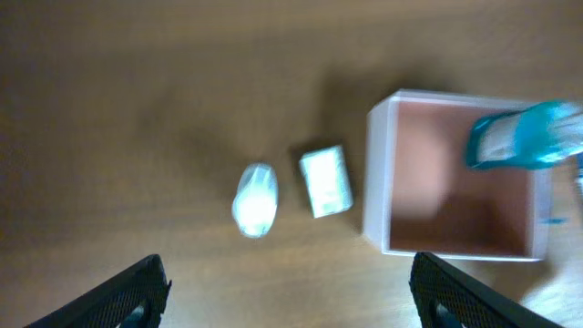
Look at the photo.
From the wrist camera view, is the blue mouthwash bottle on the gripper's left side? Answer yes or no.
Answer: No
